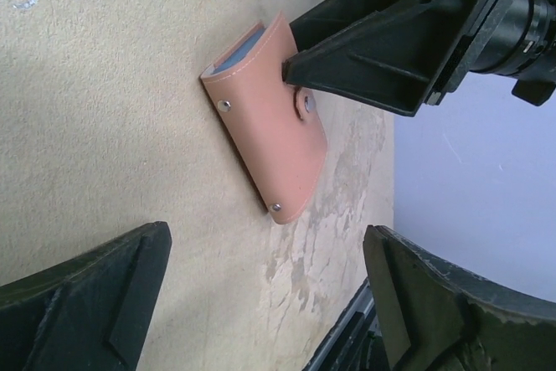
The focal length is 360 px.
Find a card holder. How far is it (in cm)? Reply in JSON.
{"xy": [266, 109], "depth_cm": 19.3}
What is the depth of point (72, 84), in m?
0.119
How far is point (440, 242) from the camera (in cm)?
66.4
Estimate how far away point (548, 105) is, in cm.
56.1
